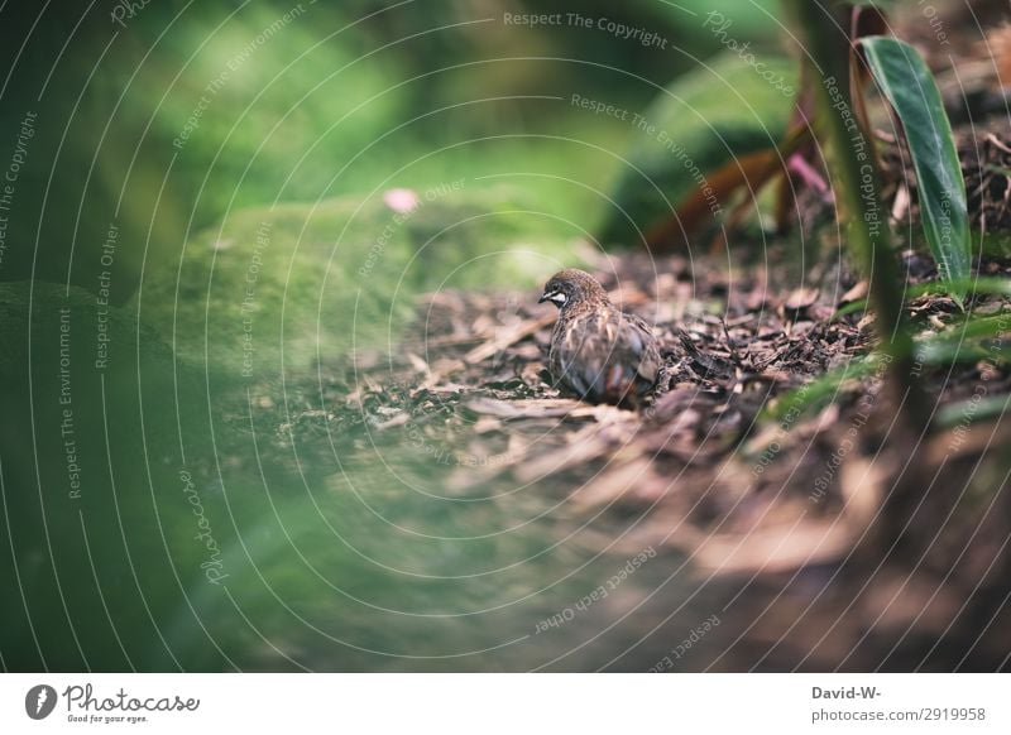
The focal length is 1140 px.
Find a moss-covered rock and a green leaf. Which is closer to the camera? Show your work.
Moss-covered rock: pixel (340, 270), depth ≈ 114.9 cm
Green leaf: pixel (926, 152), depth ≈ 85.8 cm
Compare the depths: 85.8 < 114.9
Closer: green leaf
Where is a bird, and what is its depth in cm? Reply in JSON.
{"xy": [598, 344], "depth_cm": 90.8}
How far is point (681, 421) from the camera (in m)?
0.898
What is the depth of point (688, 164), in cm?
121.9
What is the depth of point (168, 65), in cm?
112.4
